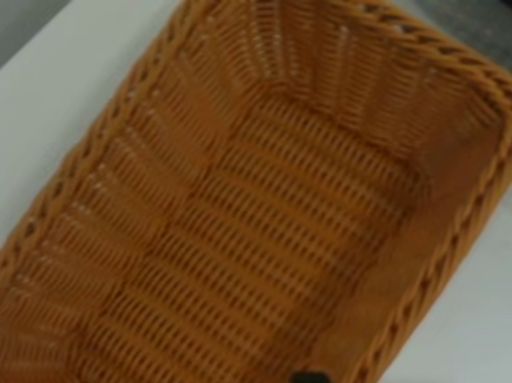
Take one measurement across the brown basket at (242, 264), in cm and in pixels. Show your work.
Real span: about 21.3 cm
Edge pixels: (74, 146), (380, 375)
Apparent span = sqrt((380 - 74)^2 + (375 - 146)^2) = 382 px
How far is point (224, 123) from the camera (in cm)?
46.9
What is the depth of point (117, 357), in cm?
47.0
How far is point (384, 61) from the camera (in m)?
0.399
